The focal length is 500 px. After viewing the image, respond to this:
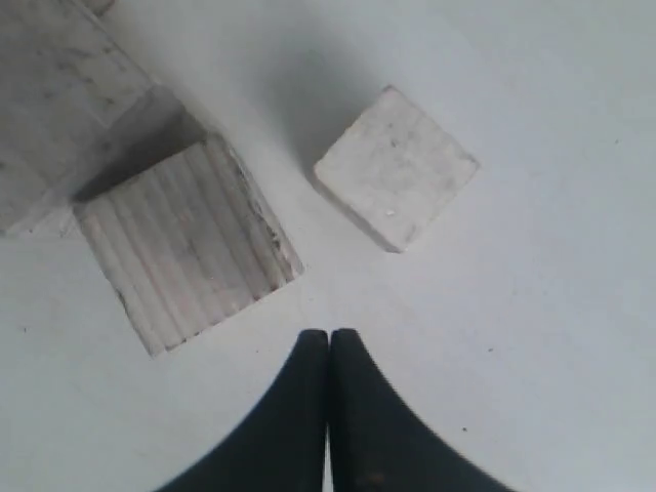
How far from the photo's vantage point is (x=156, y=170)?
14.8 centimetres

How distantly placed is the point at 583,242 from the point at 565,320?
3.1cm

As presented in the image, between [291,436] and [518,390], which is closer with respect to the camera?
[291,436]

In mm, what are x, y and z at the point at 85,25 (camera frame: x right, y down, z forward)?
(-64, -53, 136)

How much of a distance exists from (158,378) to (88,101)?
10.9cm

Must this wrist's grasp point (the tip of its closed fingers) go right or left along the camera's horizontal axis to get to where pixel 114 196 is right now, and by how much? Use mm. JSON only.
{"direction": "left", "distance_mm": 61}

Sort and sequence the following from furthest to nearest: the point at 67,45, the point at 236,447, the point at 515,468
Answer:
the point at 515,468, the point at 67,45, the point at 236,447

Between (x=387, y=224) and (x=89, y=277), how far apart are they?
0.388 ft

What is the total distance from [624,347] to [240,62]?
0.185 m

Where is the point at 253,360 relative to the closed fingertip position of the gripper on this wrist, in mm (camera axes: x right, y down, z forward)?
(-27, 20, 73)

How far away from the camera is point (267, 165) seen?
7.77 inches

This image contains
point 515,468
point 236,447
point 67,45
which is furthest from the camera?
point 515,468

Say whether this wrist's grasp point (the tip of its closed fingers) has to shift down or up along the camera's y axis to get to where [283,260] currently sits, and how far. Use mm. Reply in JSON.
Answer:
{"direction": "up", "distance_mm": 22}

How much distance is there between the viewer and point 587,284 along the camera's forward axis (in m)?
0.196

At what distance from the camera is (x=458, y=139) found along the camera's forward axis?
7.81 inches

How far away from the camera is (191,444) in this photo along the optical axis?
0.192m

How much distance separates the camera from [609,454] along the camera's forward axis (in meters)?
0.192

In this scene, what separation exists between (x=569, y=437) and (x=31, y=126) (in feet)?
0.681

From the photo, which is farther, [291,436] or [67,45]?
[67,45]

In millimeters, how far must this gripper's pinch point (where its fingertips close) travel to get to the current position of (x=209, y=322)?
42

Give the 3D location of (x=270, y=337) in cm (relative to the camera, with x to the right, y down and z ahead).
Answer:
(-2.2, 4.3, 19.4)

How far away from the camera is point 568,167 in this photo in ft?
0.652

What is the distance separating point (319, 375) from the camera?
94mm

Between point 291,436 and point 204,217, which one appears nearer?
point 291,436

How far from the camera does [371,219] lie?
0.156 metres

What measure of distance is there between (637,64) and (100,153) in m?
0.201

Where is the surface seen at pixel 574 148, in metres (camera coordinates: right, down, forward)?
(0.097, -0.030, 0.199)
